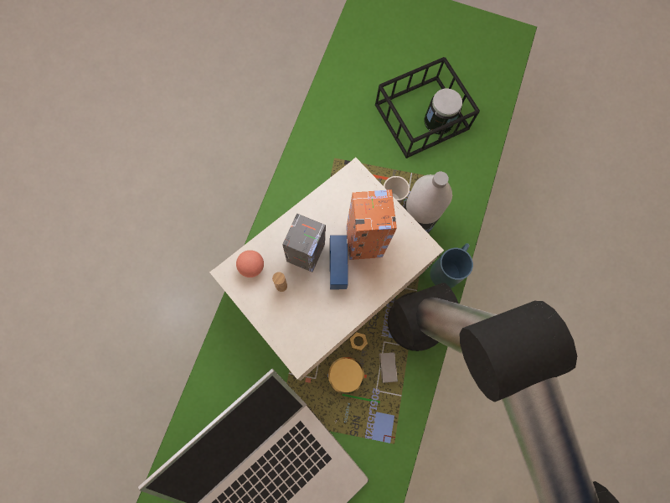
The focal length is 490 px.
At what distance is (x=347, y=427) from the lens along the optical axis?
1.145 metres

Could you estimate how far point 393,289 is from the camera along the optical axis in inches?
40.54

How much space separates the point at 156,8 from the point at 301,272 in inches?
78.94

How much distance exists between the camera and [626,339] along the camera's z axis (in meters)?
2.030

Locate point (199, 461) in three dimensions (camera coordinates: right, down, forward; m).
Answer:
(-0.276, 0.428, 0.995)

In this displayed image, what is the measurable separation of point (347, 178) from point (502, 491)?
1456 millimetres

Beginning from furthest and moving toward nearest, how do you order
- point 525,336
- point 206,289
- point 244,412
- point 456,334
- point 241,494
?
1. point 206,289
2. point 241,494
3. point 244,412
4. point 456,334
5. point 525,336

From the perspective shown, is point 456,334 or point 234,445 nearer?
point 456,334

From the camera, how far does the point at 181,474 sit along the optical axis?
980mm

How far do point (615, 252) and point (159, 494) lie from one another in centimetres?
201.3

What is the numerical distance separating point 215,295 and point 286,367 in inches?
36.62

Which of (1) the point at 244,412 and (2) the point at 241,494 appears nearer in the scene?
(1) the point at 244,412

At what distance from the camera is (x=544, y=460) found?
0.684 metres

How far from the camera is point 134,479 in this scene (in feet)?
5.997

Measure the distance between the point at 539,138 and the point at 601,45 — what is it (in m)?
0.638

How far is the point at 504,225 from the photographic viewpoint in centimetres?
214.8

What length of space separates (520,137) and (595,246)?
590 millimetres

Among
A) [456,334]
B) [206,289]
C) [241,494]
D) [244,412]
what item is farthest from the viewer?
[206,289]

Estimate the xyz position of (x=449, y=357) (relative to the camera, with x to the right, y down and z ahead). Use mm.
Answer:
(466, 432, 1987)

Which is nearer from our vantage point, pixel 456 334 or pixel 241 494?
pixel 456 334

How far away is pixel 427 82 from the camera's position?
139.3cm

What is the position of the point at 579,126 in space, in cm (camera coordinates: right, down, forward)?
(115.3, -58.9, 229.4)

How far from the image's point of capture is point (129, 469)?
183.7 cm
